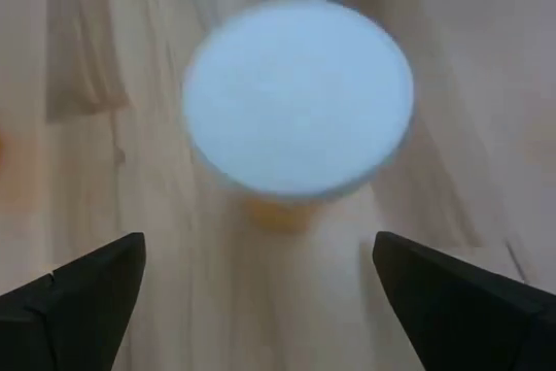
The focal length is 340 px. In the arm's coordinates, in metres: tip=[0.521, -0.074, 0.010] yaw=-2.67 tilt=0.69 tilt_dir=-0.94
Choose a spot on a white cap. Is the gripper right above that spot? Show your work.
White cap: at (299, 98)
Where the gripper would land: (263, 251)
Offset right in the picture ≈ 0.010 m
Offset up in the picture ≈ 0.023 m
Picture right, in the arm's axes = (cos(yaw), sin(yaw)) = (cos(-2.67), sin(-2.67)) = (-0.891, -0.454)
Picture up, in the arm's axes = (-sin(yaw), cos(yaw)) = (0.454, -0.891)
Move = offset right · picture right + offset up · picture up = 0.010 · (-0.891, -0.454) + 0.023 · (0.454, -0.891) = (0.002, -0.025) m
Target = tip + move = (0.521, -0.074) + (0.002, -0.025) = (0.523, -0.099) m
Distance to move = √(0.002² + (-0.025)²) = 0.025 m
Lined up (within 0.02 m)? 0.025 ≥ 0.02, so no
